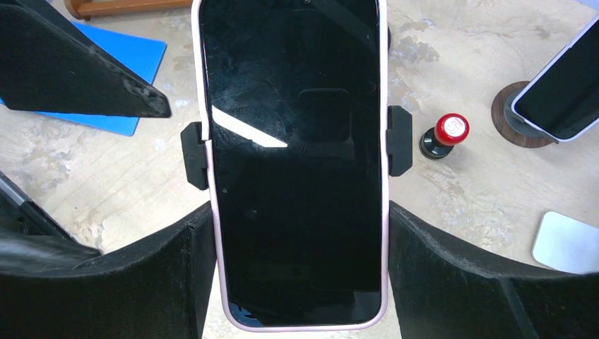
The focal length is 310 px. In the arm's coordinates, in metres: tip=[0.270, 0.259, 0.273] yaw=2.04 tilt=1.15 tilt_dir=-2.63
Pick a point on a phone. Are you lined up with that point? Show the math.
Phone: pixel (292, 53)
Spot straight below the gripper: (301, 205)
Offset right in the image ≈ 0.002 m
Offset up in the image ≈ 0.052 m
Image right, in the arm's axes = (cos(yaw), sin(yaw)) = (cos(2.04), sin(2.04)) = (-0.452, 0.892)
Image up, in the arm's axes = (-sin(yaw), cos(yaw)) = (-0.892, -0.452)
Move = offset right × image right + offset up × image up = 0.002 × (-0.452, 0.892) + 0.052 × (-0.892, -0.452) = (-0.047, -0.022) m
New position = tip + move = (0.270, 0.259) + (-0.047, -0.022) = (0.223, 0.237) m
Distance to move = √((-0.047)² + (-0.022)²) = 0.052 m
Lined up (within 0.02 m)? 0.052 ≥ 0.02, so no
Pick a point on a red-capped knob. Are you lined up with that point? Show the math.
Red-capped knob: pixel (452, 127)
Spot straight below the gripper: (301, 205)
Offset right in the image ≈ 0.146 m
Offset up in the image ≈ 0.112 m
Image right, in the arm's axes = (cos(yaw), sin(yaw)) = (cos(2.04), sin(2.04)) = (-0.452, 0.892)
Image up, in the arm's axes = (-sin(yaw), cos(yaw)) = (-0.892, -0.452)
Move = offset right × image right + offset up × image up = 0.146 × (-0.452, 0.892) + 0.112 × (-0.892, -0.452) = (-0.166, 0.080) m
New position = tip + move = (0.270, 0.259) + (-0.166, 0.080) = (0.104, 0.339) m
Distance to move = √((-0.166)² + 0.080²) = 0.184 m
Lined up (within 0.02 m)? 0.184 ≥ 0.02, so no
